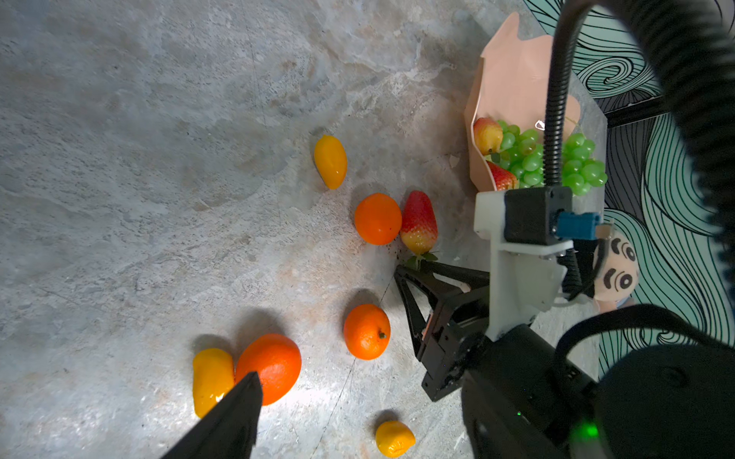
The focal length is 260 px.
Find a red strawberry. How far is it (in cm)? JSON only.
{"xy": [419, 233], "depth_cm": 23.9}
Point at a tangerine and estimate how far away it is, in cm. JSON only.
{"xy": [271, 357], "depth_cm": 16.7}
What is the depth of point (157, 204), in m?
0.159
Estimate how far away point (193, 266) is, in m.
0.168
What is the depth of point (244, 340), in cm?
18.4
